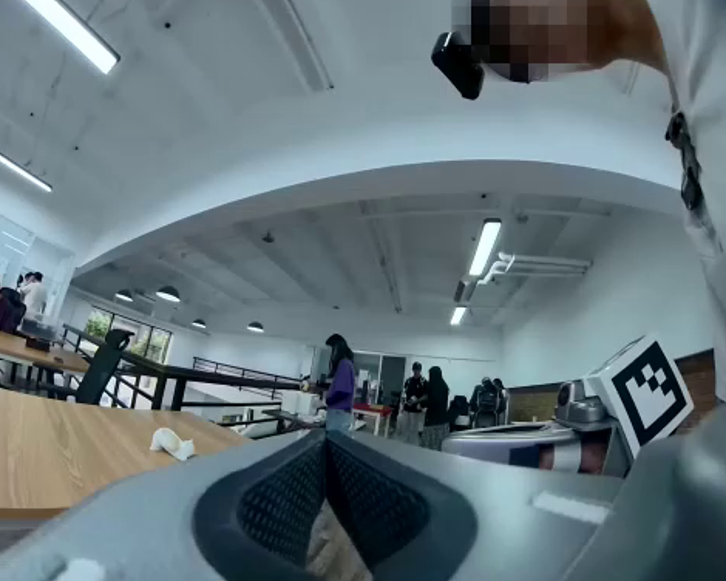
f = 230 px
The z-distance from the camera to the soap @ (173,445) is 52.2cm.
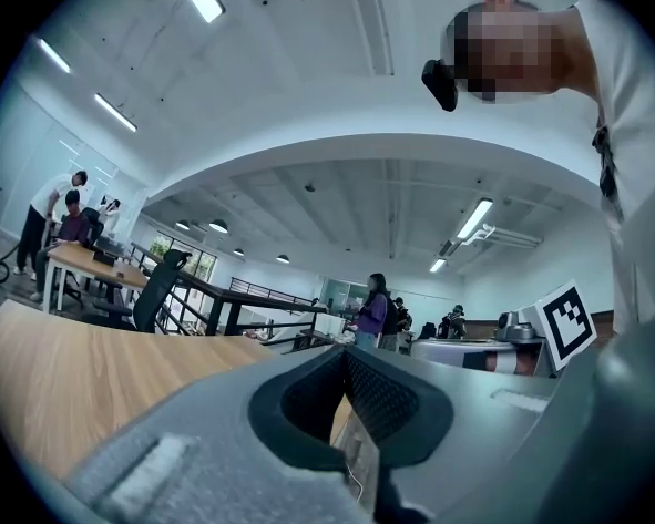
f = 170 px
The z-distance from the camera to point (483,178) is 183.9cm.
